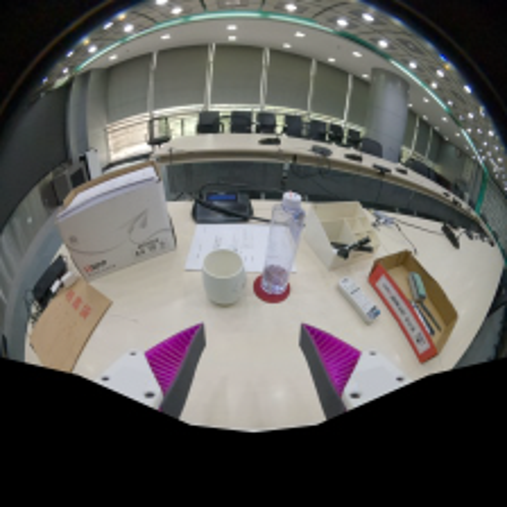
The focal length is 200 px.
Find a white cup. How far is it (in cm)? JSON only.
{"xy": [225, 279], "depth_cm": 36.1}
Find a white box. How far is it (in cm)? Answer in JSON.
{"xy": [121, 218], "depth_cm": 38.5}
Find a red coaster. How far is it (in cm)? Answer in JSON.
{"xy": [268, 297], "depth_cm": 45.1}
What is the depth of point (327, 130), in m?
4.54
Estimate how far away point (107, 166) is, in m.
3.45
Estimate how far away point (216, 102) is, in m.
3.64
